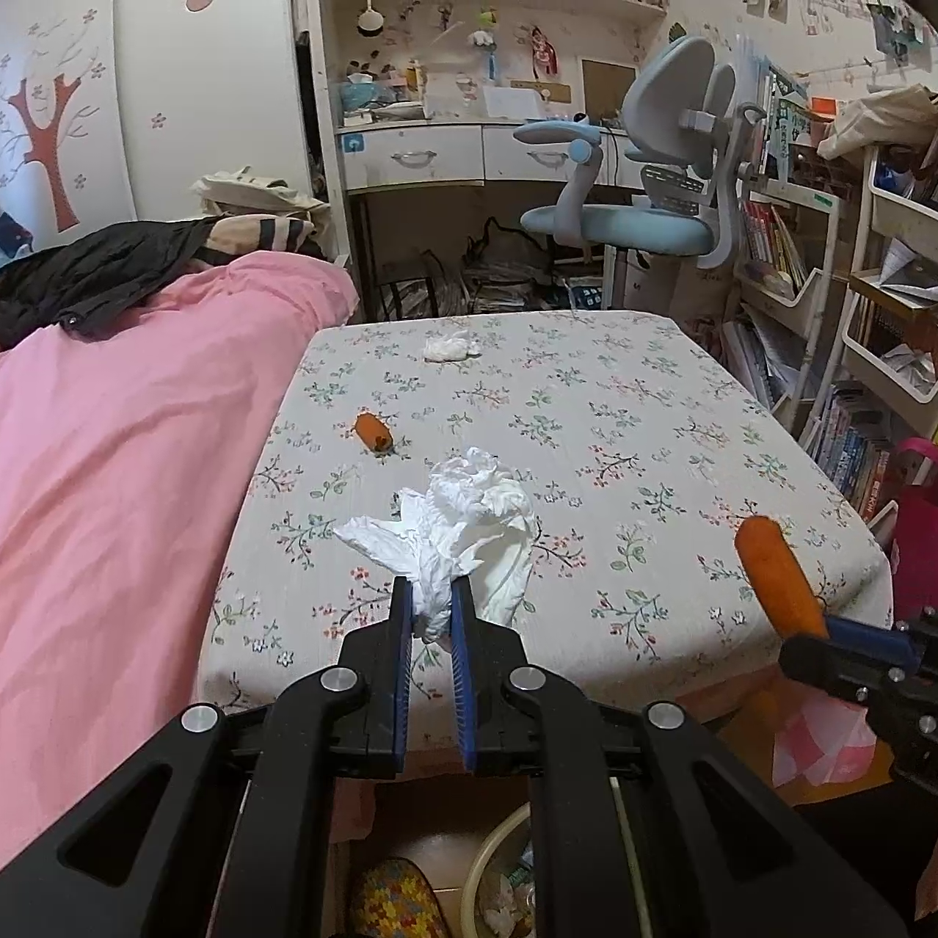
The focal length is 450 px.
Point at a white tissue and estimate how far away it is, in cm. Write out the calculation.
Position in the image: (455, 346)
Edges: (423, 354), (474, 342)
Size in the image = √((474 − 423)² + (354 − 342)²) = 52 px
Physical size ≈ 6.0 cm
Distance from the camera = focal length × physical size ÷ size in the image = 450 × 6.0 ÷ 52 = 51.9 cm
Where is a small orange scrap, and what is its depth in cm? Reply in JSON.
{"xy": [373, 432], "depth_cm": 36.6}
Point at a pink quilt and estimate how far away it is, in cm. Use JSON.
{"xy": [39, 518], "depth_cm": 23.4}
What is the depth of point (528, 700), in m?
0.07
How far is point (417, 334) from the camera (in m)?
0.55
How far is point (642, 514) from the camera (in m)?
0.29
